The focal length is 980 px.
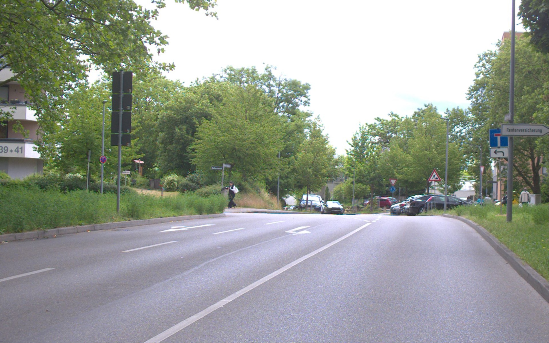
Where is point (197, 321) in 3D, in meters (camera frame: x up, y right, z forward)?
(-1.45, -0.72, 9.31)

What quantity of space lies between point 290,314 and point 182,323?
1228mm

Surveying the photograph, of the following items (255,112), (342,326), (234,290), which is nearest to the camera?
(342,326)

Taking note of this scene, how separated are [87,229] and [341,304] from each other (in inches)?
491

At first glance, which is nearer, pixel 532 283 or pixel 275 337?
pixel 275 337

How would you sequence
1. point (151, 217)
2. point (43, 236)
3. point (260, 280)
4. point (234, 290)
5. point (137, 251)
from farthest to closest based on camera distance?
point (151, 217) → point (43, 236) → point (137, 251) → point (260, 280) → point (234, 290)

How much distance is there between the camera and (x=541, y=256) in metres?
14.7

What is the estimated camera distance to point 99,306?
10.4 m

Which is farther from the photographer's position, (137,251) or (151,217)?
(151,217)

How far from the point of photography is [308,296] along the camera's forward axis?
442 inches

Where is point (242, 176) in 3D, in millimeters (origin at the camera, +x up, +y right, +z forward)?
(-610, -2153, 69131)

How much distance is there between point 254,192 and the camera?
6860 centimetres

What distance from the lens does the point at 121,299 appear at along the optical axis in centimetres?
1083

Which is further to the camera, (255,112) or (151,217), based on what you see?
(255,112)

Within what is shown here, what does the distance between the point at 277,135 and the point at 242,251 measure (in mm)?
59001

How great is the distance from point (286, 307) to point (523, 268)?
16.9 feet

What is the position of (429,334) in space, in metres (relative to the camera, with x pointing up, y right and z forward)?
(-1.49, 1.42, 8.84)

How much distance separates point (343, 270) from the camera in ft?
46.4

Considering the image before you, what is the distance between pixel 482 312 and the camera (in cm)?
1011

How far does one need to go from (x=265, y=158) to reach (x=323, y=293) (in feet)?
182

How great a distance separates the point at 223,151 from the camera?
2546 inches

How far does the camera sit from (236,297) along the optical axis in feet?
35.8

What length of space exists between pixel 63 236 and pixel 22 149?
5410 cm
